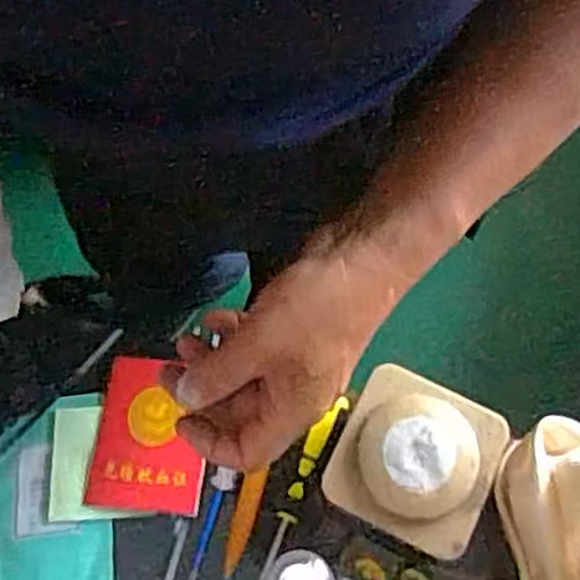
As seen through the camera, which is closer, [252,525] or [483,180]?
[483,180]

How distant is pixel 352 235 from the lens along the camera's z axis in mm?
409

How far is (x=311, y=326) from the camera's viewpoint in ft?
1.337

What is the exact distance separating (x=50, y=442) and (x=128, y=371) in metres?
0.073

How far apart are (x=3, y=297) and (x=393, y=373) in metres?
0.261

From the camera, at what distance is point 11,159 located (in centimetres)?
61.1

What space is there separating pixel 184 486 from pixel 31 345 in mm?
155

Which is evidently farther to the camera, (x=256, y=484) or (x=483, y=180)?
(x=256, y=484)

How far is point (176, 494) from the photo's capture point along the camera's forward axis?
587 mm

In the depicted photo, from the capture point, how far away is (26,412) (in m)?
0.613

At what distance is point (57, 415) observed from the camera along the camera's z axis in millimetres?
612

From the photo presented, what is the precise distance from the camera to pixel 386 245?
0.403 metres

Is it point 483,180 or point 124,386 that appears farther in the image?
point 124,386

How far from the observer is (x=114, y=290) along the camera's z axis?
2.061 ft

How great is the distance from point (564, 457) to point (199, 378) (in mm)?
238

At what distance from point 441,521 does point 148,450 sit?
0.694ft

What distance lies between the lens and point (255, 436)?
447 millimetres

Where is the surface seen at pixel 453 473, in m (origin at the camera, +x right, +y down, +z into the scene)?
(0.102, 0.113, 0.525)

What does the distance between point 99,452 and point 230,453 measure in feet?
0.613

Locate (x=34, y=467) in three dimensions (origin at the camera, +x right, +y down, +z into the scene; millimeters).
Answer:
(-181, 124, 602)

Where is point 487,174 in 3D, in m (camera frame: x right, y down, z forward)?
(0.100, -0.059, 0.409)
